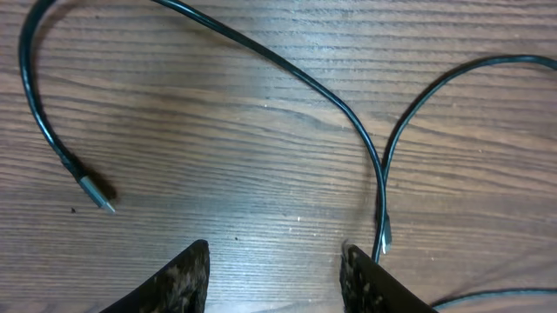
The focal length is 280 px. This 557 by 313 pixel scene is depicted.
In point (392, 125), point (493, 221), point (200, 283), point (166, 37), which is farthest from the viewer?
point (493, 221)

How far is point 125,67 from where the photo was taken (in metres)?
0.163

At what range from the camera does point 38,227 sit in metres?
0.184

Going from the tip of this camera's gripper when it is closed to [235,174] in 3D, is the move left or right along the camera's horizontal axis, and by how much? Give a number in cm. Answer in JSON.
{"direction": "left", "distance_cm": 2.9}

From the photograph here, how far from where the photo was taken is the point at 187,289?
0.074 m

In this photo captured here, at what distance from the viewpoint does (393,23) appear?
0.580 ft

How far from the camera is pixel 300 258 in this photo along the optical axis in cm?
22.1

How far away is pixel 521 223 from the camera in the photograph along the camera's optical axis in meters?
0.244

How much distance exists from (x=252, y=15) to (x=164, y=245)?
0.541 ft

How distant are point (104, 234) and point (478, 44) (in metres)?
0.285

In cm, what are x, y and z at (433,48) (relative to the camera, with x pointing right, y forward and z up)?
(10.2, 18.5, 7.2)

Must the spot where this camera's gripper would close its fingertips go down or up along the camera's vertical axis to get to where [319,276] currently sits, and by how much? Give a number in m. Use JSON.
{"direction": "down", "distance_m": 0.063}

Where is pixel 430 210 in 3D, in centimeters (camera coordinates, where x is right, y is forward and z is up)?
(12.1, 22.5, -4.3)

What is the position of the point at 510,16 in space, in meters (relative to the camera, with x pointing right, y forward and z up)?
(0.154, 0.186, 0.093)

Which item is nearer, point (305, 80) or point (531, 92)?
point (305, 80)

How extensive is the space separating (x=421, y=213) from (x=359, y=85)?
11.7 cm

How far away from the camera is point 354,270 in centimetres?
7.9

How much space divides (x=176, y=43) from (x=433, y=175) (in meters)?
0.202

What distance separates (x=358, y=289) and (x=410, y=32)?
167 mm

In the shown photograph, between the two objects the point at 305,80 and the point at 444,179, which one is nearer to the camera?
the point at 305,80

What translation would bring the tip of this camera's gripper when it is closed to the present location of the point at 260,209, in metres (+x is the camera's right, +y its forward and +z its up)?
(-0.012, 0.108, -0.004)

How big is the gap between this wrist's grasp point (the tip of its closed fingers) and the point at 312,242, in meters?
0.130

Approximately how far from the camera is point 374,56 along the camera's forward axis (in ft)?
0.595

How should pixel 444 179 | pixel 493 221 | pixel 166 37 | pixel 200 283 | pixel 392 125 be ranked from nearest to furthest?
pixel 200 283 → pixel 166 37 → pixel 392 125 → pixel 444 179 → pixel 493 221

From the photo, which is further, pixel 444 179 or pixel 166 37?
pixel 444 179

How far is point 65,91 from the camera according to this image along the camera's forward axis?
16.2 cm

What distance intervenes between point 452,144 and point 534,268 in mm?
167
